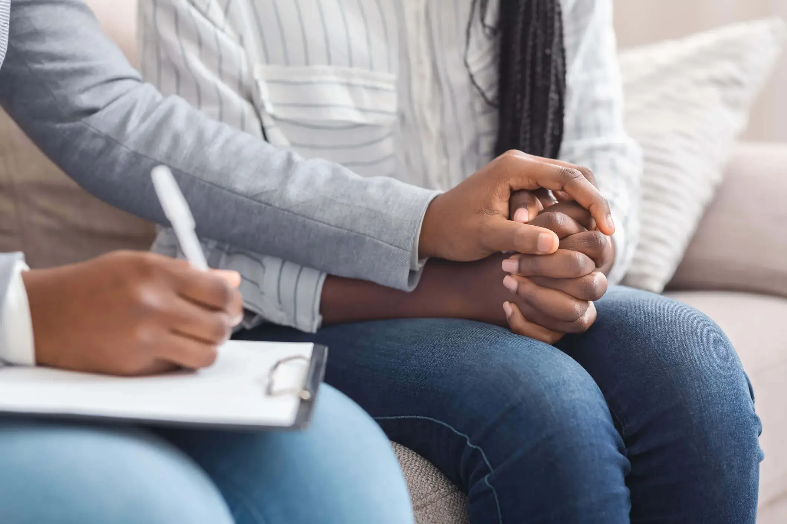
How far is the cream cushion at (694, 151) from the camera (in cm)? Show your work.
Opposite edges: (752, 20), (630, 287)
Real size ≈ 27.2 cm
Size in pixels = √((752 - 630)² + (287 - 20)²) = 294 px
Focal length ≈ 2090 px
Distance from the camera = focal length · real size / size in pixels = 2090 · 27.2 / 294 = 193.4 cm
